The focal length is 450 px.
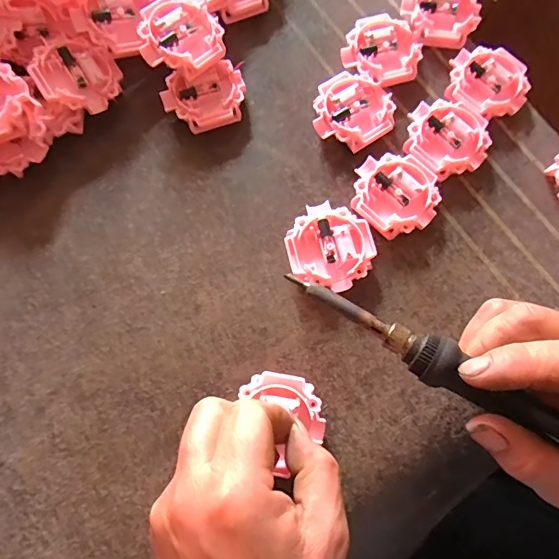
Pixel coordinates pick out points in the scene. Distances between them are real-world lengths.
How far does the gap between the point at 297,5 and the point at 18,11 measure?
0.623 ft

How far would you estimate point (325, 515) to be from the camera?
20.3cm

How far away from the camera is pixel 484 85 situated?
0.301 metres

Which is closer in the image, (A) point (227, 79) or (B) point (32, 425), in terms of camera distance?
(B) point (32, 425)

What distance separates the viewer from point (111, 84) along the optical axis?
30.4 centimetres

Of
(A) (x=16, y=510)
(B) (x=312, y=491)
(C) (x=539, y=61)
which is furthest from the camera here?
(C) (x=539, y=61)

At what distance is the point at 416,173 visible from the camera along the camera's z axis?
0.283 meters

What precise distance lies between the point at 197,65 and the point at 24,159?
0.414ft

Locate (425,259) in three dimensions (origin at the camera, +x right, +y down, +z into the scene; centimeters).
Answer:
(9.3, -1.3, 28.4)

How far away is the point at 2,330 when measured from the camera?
281mm

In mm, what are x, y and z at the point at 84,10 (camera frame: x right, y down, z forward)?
(-127, -175, 291)

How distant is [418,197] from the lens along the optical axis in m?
0.280

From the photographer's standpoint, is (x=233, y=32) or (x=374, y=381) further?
(x=233, y=32)

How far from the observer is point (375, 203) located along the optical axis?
0.284 meters

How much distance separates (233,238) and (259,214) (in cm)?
2.3

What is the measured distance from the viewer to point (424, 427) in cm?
26.0

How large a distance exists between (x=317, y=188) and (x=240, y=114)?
74 millimetres

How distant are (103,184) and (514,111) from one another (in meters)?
0.282

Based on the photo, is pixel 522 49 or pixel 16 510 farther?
pixel 522 49

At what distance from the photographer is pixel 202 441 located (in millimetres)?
210

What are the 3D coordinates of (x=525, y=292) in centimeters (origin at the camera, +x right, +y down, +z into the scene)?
(15.3, 0.8, 27.5)

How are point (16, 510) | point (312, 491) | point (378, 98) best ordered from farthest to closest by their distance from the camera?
point (378, 98), point (16, 510), point (312, 491)

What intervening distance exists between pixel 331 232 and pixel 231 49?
16.1 centimetres
